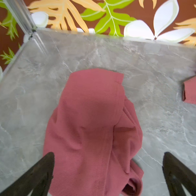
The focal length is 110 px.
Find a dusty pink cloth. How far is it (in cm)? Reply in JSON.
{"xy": [91, 118], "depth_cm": 21.3}
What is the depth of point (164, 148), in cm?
23.3
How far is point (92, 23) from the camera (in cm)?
39.2
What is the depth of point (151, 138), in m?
0.24
